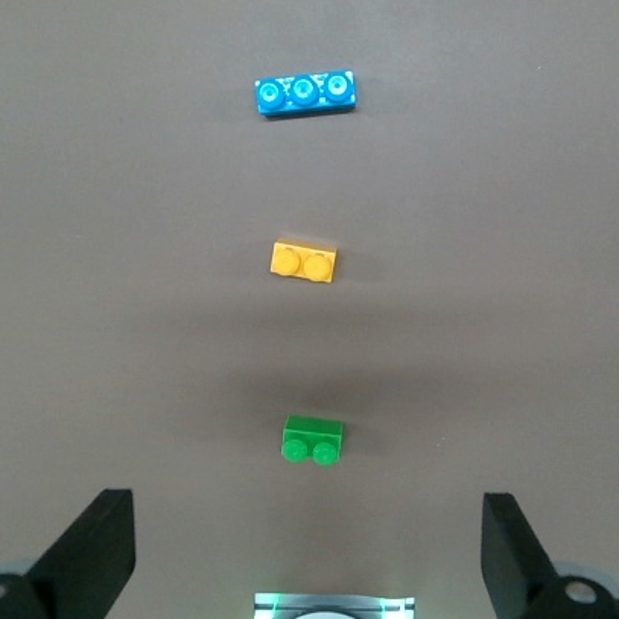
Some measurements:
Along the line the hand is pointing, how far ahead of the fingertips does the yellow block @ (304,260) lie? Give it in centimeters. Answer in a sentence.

To be level with the yellow block @ (304,260), the gripper must still advance 43.6 centimeters.

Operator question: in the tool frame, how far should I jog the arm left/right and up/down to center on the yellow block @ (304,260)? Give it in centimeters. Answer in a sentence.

The alignment correction needed for the yellow block @ (304,260) in gripper coordinates is 3.4 centimeters left and 4.5 centimeters up.

